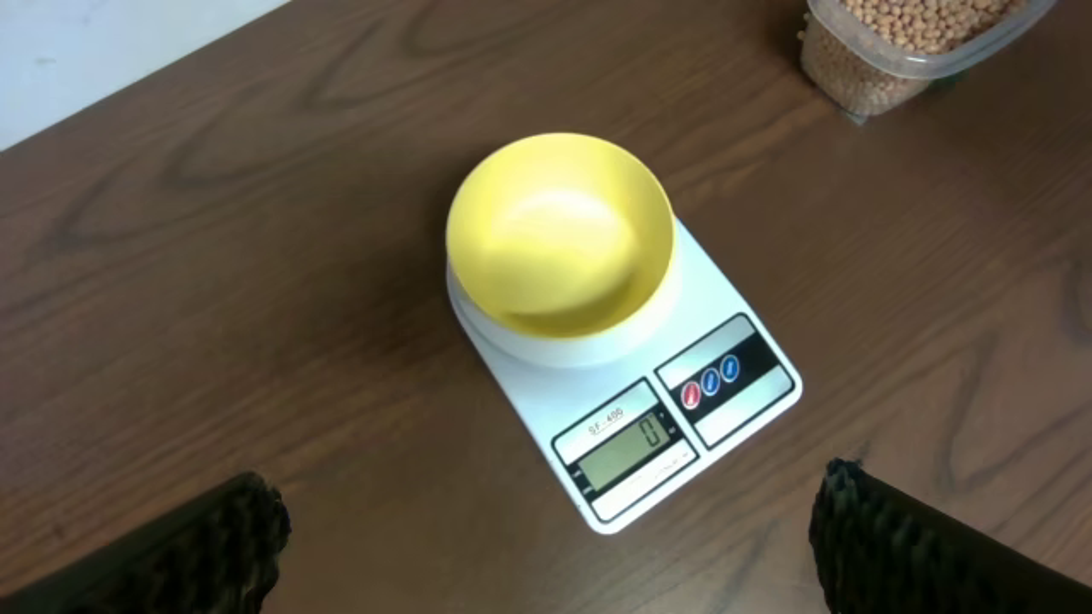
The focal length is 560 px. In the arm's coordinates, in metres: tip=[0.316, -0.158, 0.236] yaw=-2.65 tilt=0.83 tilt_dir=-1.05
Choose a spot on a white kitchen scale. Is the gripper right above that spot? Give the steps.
White kitchen scale: pixel (635, 418)
Going straight down, the gripper lands at: (557, 518)
Error right in the image: about 0.045 m
Error up in the image: about 0.054 m
Image right, in the arm's axes = (cos(yaw), sin(yaw)) = (cos(-2.65), sin(-2.65)) = (-0.882, -0.472)
Image up, in the arm's axes = (-sin(yaw), cos(yaw)) = (0.472, -0.882)
Move = error right * image right + error up * image up = 0.045 * (-0.882, -0.472) + 0.054 * (0.472, -0.882) = (-0.014, -0.069) m
Target = tip + move = (0.316, -0.158) + (-0.014, -0.069) = (0.302, -0.227) m
Length of the move = sqrt((-0.014)^2 + (-0.069)^2) = 0.070 m
Lined up (within 0.02 m)? 0.070 >= 0.02, so no
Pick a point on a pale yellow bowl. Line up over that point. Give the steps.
Pale yellow bowl: pixel (558, 219)
Going straight down, the gripper lands at: (557, 518)
Error right in the image: about 0.000 m
Error up in the image: about 0.169 m
Image right, in the arm's axes = (cos(yaw), sin(yaw)) = (cos(-2.65), sin(-2.65)) = (-0.882, -0.472)
Image up, in the arm's axes = (-sin(yaw), cos(yaw)) = (0.472, -0.882)
Move = error right * image right + error up * image up = 0.000 * (-0.882, -0.472) + 0.169 * (0.472, -0.882) = (0.080, -0.149) m
Target = tip + move = (0.316, -0.158) + (0.080, -0.149) = (0.396, -0.307) m
Length of the move = sqrt(0.080^2 + (-0.149)^2) = 0.169 m
Already lined up (within 0.02 m)? 0.169 >= 0.02, so no
